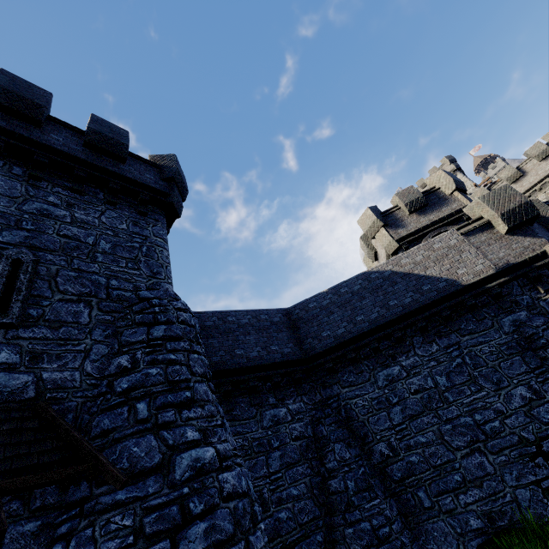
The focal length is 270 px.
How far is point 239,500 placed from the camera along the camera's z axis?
521 cm

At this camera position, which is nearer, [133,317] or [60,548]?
[60,548]

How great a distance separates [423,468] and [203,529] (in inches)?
309

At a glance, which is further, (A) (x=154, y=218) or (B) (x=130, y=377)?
(A) (x=154, y=218)

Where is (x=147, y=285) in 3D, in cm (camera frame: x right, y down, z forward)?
(-375, 32, 813)

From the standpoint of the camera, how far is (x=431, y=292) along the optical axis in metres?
11.1

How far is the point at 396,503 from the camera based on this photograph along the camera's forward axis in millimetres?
8742

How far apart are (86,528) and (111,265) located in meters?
5.78

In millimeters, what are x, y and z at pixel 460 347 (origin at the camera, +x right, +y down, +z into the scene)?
(6935, 2739, 10250)

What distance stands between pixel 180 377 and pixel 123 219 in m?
5.97

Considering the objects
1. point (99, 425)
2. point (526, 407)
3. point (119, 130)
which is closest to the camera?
point (99, 425)

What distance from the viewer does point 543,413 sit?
28.3 feet

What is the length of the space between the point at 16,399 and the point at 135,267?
4228mm

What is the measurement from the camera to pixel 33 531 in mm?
4016

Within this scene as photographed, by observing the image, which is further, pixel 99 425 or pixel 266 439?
pixel 266 439

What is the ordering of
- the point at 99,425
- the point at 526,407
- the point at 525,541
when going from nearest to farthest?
the point at 99,425 → the point at 525,541 → the point at 526,407

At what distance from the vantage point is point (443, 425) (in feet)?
30.5

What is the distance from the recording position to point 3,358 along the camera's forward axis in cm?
505

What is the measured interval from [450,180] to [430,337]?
40.3 ft

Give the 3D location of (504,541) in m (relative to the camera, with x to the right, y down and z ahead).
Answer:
(5.75, 6.67, 6.85)

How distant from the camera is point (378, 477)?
29.4 ft

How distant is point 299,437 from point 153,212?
9857 millimetres

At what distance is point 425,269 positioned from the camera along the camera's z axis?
1165 centimetres
